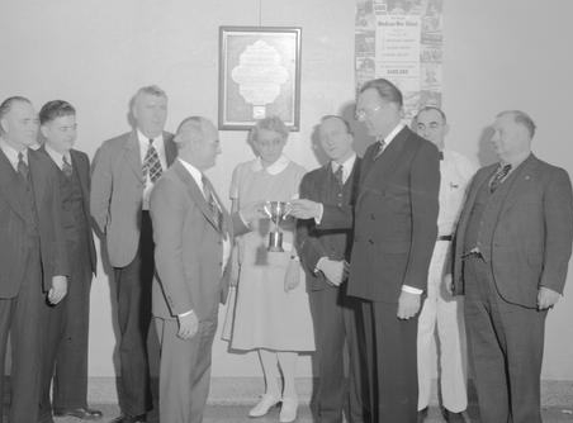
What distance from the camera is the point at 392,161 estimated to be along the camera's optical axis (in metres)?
3.36

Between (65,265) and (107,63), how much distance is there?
1.39 metres

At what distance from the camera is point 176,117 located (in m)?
4.79

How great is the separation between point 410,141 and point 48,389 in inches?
93.1

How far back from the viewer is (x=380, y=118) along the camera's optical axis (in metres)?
3.38

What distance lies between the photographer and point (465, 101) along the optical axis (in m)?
4.87

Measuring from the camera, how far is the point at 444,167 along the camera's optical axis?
4429 millimetres

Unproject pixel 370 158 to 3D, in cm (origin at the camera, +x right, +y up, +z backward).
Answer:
(36, 23, -350)

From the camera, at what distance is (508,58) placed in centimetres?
487

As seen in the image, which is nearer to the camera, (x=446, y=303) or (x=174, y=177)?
(x=174, y=177)

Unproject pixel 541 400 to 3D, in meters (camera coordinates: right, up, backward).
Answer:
(1.55, -1.15, -4.94)

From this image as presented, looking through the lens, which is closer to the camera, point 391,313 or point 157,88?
point 391,313

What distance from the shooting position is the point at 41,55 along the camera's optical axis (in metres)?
4.72

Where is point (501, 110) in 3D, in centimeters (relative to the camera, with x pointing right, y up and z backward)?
(128, 60, -487)

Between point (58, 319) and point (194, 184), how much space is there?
4.71ft

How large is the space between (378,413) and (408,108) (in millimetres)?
2029

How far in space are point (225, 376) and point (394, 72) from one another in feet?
6.88

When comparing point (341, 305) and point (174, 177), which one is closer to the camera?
point (174, 177)

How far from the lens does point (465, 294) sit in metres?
4.06

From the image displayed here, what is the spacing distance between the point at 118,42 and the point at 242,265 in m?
1.53

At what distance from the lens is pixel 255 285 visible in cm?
449
